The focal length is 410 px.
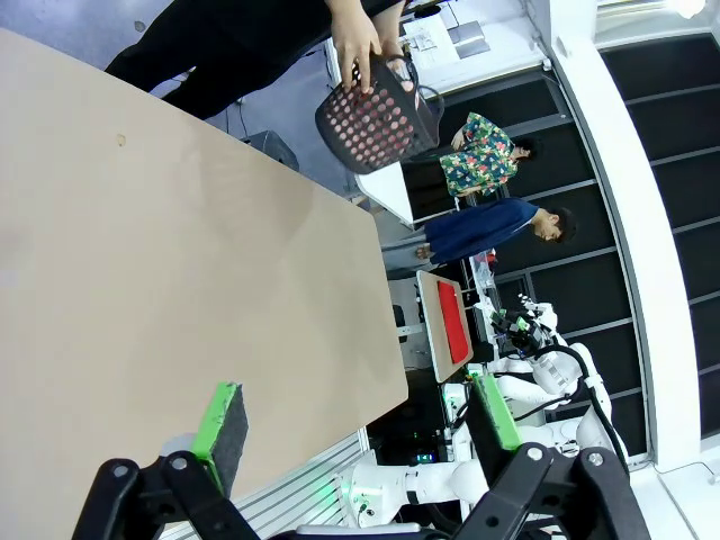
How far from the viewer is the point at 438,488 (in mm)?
943

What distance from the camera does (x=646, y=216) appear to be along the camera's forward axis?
3.22 metres

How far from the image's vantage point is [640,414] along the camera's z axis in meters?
3.31

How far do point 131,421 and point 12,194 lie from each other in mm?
280

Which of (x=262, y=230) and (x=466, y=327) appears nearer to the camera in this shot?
(x=262, y=230)

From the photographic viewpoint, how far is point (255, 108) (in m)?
2.43

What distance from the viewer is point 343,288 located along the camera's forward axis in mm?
978

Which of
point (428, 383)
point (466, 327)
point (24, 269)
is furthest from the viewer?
point (466, 327)

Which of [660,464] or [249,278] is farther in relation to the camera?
[660,464]

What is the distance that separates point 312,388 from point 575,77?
13.986 feet

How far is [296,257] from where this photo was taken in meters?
0.81

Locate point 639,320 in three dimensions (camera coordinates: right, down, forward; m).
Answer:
(2.734, 0.424, 3.302)

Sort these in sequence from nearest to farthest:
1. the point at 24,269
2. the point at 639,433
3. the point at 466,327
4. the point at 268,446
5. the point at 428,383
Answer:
the point at 24,269, the point at 268,446, the point at 428,383, the point at 466,327, the point at 639,433

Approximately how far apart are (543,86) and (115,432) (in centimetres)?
462.0

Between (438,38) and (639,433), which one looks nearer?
(438,38)

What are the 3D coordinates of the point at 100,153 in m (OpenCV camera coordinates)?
(-0.322, -0.153, 0.423)

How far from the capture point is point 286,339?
713 millimetres

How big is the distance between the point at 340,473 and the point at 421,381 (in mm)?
1095

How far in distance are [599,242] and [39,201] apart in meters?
4.27

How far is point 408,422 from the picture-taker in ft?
6.96

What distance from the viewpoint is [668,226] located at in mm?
3123

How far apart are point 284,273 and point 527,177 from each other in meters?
3.79

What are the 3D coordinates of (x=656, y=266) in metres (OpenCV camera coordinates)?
(2.845, -0.099, 3.172)
